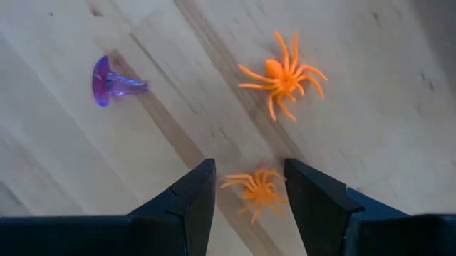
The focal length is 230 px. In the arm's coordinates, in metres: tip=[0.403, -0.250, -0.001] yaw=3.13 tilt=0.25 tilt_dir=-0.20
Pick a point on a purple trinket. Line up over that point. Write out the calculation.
Purple trinket: at (111, 84)
Spot straight below the gripper: (256, 162)
Error right in the picture ≈ -0.072 m
Error up in the picture ≈ 0.037 m
Picture right, in the arm's axes = (cos(yaw), sin(yaw)) = (cos(3.13), sin(3.13)) = (-1.000, 0.012)
Picture up, in the arm's axes = (-sin(yaw), cos(yaw)) = (-0.012, -1.000)
Move = error right × picture right + error up × picture up = -0.072 × (-1.000, 0.012) + 0.037 × (-0.012, -1.000) = (0.072, -0.038) m
Goal = tip + move = (0.403, -0.250) + (0.072, -0.038) = (0.475, -0.288) m
Distance to move = √(0.072² + (-0.038)²) = 0.081 m
Already lined up (within 0.02 m)? 0.081 ≥ 0.02, so no
